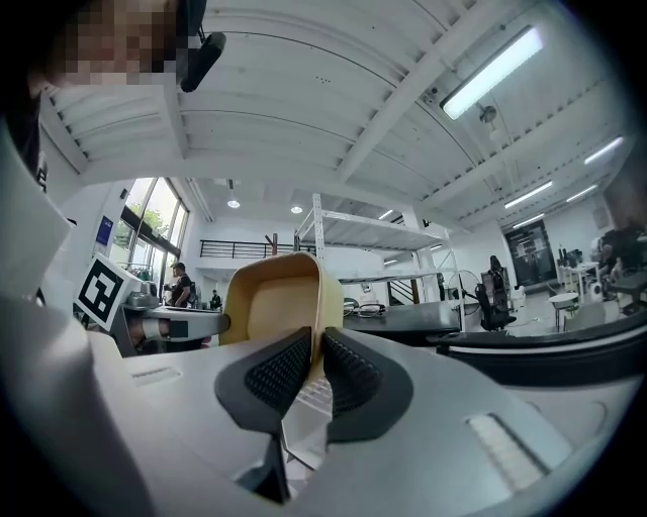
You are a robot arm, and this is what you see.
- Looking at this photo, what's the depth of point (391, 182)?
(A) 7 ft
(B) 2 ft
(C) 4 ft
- (A)
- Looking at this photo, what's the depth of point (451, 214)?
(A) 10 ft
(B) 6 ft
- (A)
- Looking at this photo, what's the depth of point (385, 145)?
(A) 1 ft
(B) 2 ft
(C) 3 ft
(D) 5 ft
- (D)
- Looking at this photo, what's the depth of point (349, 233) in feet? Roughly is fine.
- 5 ft
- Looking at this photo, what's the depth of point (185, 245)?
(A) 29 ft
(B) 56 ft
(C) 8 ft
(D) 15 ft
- (D)
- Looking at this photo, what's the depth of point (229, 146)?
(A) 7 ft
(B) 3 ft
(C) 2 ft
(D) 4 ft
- (D)
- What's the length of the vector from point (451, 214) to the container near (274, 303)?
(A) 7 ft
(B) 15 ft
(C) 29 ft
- (B)
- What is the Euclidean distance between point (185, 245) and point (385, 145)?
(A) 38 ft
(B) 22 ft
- (B)
